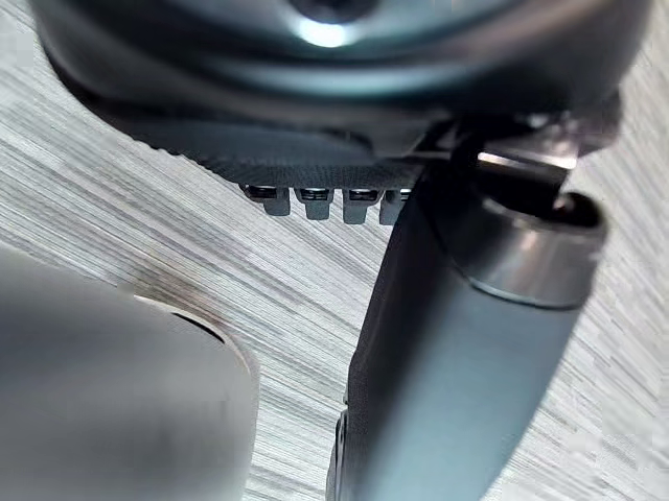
Please tell me the depth of the spot at pixel column 333, row 248 as seen from the camera. In cm, please. Use a full sentence.
Answer: From the lens, the spot at pixel column 333, row 248 is about 60.0 cm away.
Quick one: depth of the spot at pixel column 513, row 296? In cm, please. Use a full sentence.
Answer: From the lens, the spot at pixel column 513, row 296 is about 4.5 cm away.
When you look at this picture and think about how far things are from the camera, which would you say is nearer, the spot at pixel column 543, row 280 or the spot at pixel column 342, row 260? Use a full sentence.
Answer: Looking at the spot at pixel column 543, row 280 and the spot at pixel column 342, row 260, what sits nearer the lens is the spot at pixel column 543, row 280.
What's the distance between the spot at pixel column 154, row 254 and the spot at pixel column 245, row 256? In cm, please. Use a full sentence.
Answer: The straight-line distance between the spot at pixel column 154, row 254 and the spot at pixel column 245, row 256 is 14.3 cm.
Camera distance of the spot at pixel column 154, row 254? In cm, please. Use a full sentence.
Answer: The camera is separated from the spot at pixel column 154, row 254 by 51.9 cm.
I'm wondering how far the spot at pixel column 342, row 260 is from the spot at pixel column 543, row 280. In cm, please. Use a full sentence.
Answer: As the crow flies, the spot at pixel column 543, row 280 to the spot at pixel column 342, row 260 is 56.6 cm.
How far does the camera sit from the spot at pixel column 340, row 466? In cm, please. Use a full sentence.
Answer: In this image, the depth of the spot at pixel column 340, row 466 is roughly 9.1 cm.
If I'm looking through this camera, how far away is the spot at pixel column 245, row 256? In cm, please. Use a full sentence.
Answer: Measured from the camera, the spot at pixel column 245, row 256 is 55.8 cm away.
